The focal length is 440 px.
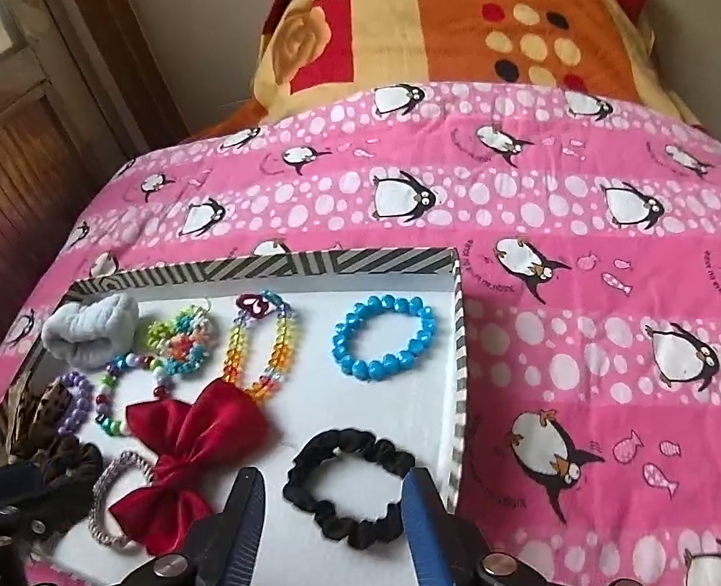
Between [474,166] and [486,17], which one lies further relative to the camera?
[486,17]

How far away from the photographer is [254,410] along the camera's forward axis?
0.770 feet

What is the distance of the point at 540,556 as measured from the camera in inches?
6.52

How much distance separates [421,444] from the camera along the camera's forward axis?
0.715ft

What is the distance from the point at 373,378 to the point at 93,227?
0.396 meters

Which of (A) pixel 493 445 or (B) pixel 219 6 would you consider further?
(B) pixel 219 6

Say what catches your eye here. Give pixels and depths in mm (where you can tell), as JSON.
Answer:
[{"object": "orange folded blanket", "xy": [466, 11], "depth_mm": 450}, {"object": "red bow", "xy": [193, 442], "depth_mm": 220}, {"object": "black scrunchie", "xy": [351, 495], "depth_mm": 204}, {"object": "blue bead bracelet", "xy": [383, 338]}, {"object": "pink blanket", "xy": [609, 305], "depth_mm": 259}]

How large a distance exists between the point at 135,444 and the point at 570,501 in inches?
10.21

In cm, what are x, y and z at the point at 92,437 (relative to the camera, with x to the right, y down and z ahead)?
(-18.8, 9.5, 25.6)

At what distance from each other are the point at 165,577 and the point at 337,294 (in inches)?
9.77

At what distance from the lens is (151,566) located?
66 mm

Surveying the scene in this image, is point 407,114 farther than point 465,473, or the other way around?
point 407,114

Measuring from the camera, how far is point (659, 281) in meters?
0.262

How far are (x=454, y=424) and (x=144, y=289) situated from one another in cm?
27.0

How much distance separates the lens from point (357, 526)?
0.180 meters

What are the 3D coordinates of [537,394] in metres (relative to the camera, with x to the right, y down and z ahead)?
(0.099, 0.053, 0.227)

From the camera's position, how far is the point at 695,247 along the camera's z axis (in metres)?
0.269

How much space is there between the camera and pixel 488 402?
0.230 meters
